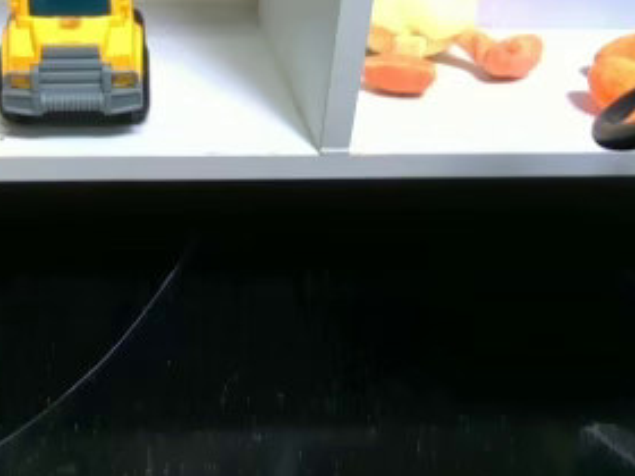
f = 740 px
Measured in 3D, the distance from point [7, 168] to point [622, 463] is 24 centimeters.
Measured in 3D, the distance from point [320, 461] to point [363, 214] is 19 centimeters.
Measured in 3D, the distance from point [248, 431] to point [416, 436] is 7 centimeters.
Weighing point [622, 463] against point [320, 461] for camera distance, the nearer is point [622, 463].
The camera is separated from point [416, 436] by 31 centimeters.
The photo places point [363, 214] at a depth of 45 centimeters.
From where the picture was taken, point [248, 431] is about 30 centimeters away.
